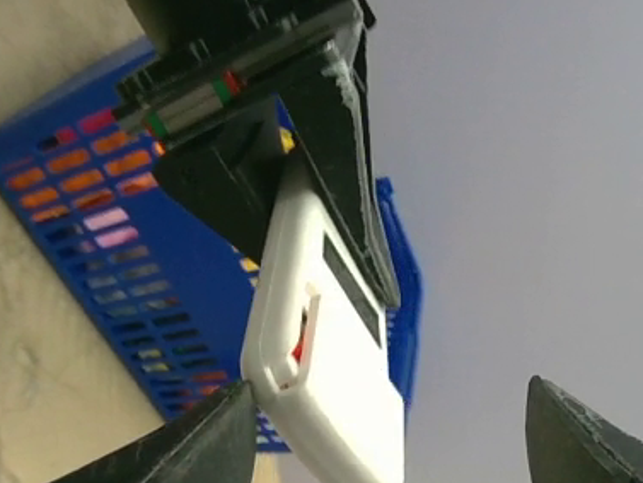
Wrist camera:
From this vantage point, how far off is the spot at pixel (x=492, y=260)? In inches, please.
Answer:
29.8 inches
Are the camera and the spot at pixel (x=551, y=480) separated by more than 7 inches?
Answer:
No
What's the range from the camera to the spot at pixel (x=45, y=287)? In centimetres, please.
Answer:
53.7 centimetres
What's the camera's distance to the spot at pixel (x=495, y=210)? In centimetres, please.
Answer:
76.6 centimetres
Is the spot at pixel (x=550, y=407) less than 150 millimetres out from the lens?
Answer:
Yes
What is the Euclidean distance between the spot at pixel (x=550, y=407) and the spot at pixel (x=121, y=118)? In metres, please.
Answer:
0.151 metres
